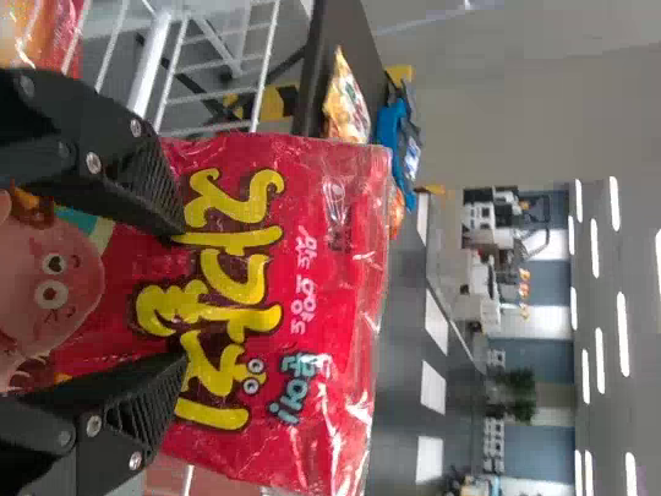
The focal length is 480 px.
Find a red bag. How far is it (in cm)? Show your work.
Pixel: (272, 288)
Opposite edges: (202, 464), (242, 133)
Size in the image = √((242 − 202)² + (464 − 133)²) = 333 px
Real size ≈ 13.1 cm
Distance from the camera = focal length × real size / size in the image = 480 × 13.1 / 333 = 18.9 cm
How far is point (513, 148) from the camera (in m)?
2.044
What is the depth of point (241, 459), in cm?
17.5
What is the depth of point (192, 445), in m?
0.177
